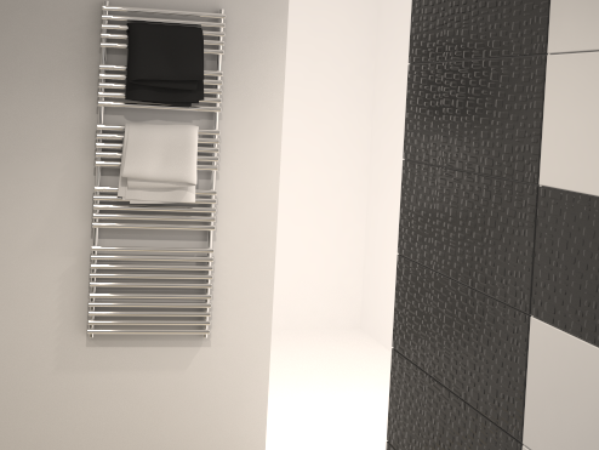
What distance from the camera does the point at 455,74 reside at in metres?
2.77

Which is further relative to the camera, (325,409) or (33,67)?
(325,409)

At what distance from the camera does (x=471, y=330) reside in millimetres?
2644

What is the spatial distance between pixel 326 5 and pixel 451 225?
4.76 meters

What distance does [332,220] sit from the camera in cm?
748

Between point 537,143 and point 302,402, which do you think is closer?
point 537,143

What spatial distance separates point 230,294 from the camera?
4295mm

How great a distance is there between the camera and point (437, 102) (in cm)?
290

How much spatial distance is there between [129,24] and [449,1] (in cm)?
159

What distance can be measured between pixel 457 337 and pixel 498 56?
0.72 m

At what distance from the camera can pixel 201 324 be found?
13.9 ft

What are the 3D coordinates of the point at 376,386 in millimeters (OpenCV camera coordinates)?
(431, 899, 6099)

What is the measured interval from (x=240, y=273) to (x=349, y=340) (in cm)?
306

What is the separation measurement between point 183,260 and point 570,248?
7.42ft

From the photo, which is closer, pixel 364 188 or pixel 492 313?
pixel 492 313

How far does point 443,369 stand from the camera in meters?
2.82

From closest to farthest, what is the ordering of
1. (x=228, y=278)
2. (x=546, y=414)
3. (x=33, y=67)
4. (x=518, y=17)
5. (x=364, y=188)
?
(x=546, y=414), (x=518, y=17), (x=33, y=67), (x=228, y=278), (x=364, y=188)

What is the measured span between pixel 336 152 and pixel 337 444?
2.84 m

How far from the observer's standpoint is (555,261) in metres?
2.22

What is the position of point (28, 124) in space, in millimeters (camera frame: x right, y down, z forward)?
(-1024, -380, 4035)

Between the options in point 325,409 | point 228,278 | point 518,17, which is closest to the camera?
point 518,17

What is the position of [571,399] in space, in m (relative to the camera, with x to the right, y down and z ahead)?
(0.54, 0.34, 2.15)

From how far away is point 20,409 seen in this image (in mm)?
4160
